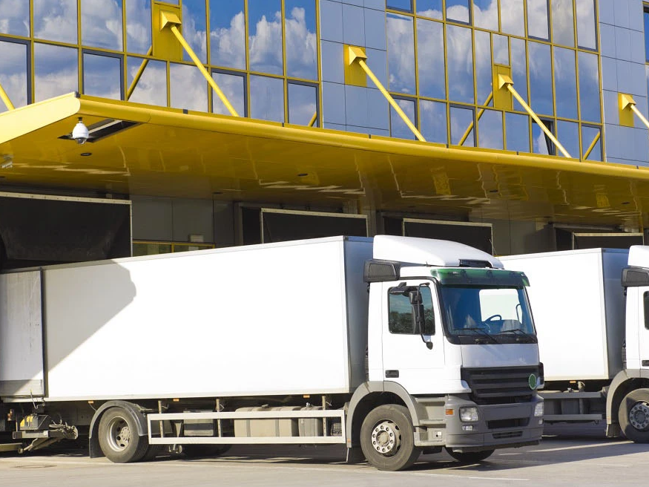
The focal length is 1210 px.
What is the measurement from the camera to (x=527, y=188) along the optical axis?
24.8 metres

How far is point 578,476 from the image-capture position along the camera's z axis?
14.0 m

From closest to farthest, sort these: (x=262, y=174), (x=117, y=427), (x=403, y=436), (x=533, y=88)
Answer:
(x=403, y=436) → (x=117, y=427) → (x=262, y=174) → (x=533, y=88)

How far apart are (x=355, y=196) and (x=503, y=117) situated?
5.91m

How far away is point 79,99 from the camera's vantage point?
1531 centimetres

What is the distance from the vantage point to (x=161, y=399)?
17.4 metres

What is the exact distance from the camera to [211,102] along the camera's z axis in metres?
23.2

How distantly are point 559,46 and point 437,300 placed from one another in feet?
55.5

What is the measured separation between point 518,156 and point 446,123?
20.2 ft

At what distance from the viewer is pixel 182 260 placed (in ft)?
56.2

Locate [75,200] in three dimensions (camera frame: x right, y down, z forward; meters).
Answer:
(-4.39, -0.75, 21.24)

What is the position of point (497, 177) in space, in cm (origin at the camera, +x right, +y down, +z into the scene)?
(330, -127, 2305)

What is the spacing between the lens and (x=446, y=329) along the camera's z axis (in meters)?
14.9

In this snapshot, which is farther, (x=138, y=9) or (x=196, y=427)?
(x=138, y=9)

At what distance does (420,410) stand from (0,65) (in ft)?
33.4

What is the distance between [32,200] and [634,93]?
59.0ft

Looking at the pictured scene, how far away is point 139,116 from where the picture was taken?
1601 cm

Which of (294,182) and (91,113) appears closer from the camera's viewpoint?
(91,113)

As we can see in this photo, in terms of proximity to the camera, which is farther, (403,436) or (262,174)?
(262,174)

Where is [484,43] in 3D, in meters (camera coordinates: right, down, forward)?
(3.80, -4.75, 28.65)

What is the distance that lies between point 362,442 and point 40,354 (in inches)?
233

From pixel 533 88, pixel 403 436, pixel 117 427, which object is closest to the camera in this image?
pixel 403 436

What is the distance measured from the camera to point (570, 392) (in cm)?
1933
